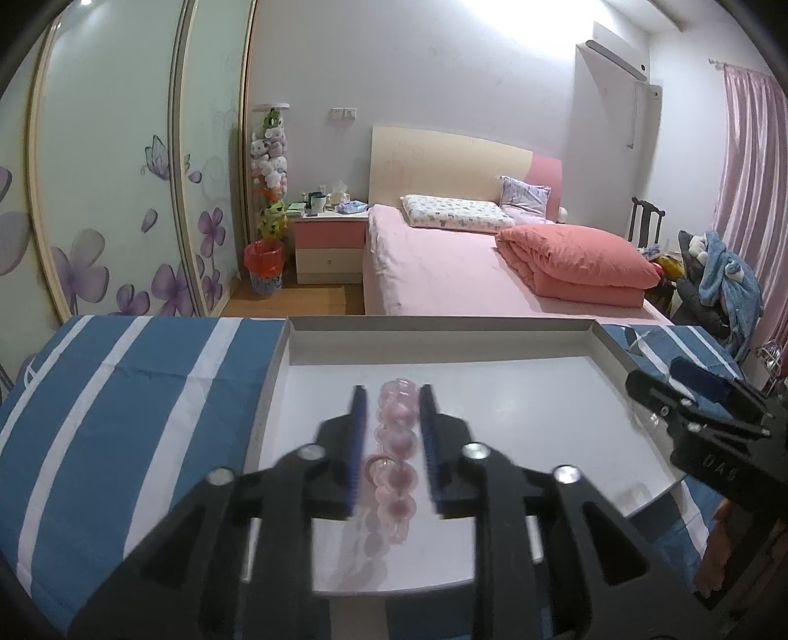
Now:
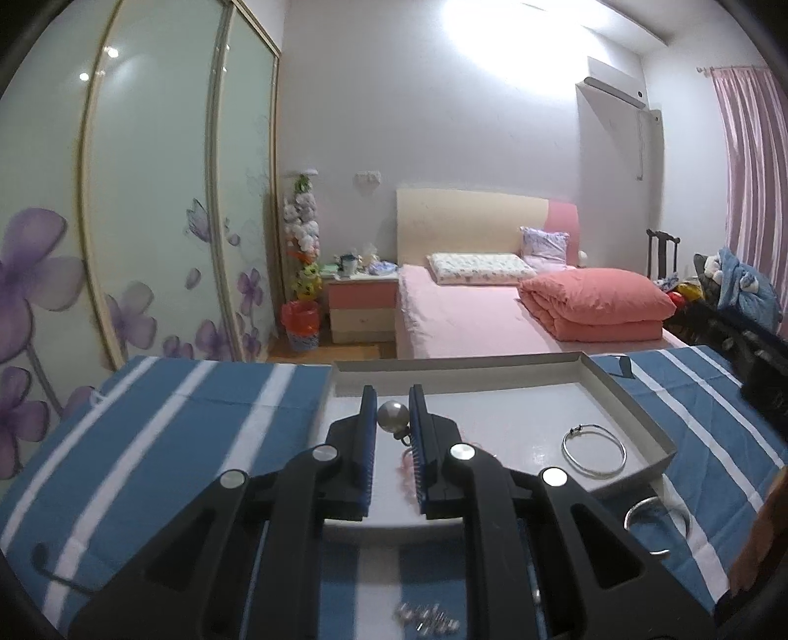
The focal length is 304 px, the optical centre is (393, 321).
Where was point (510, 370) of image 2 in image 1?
[513, 335]
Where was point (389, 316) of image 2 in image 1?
[357, 257]
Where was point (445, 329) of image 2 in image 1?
[417, 274]
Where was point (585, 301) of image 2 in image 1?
[569, 258]
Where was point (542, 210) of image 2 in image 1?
[525, 162]
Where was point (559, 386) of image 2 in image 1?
[567, 358]
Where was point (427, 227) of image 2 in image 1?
[402, 167]
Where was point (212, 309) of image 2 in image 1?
[170, 252]
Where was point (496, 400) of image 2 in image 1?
[496, 373]
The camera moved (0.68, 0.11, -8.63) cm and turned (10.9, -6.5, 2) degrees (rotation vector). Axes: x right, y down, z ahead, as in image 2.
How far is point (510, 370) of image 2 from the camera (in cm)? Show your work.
Same point in image 1: (513, 335)
Lens distortion: too large to triangulate
Depth ≈ 34.5 cm
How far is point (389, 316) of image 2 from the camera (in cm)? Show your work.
Same point in image 1: (357, 257)
Lens distortion: small
Without the rotation = (357, 257) rotated by (-10.9, 6.5, -2) degrees = (391, 317)
Shift in x = 391 - 389 = 2 px, too small to triangulate
Depth ≈ 195.6 cm
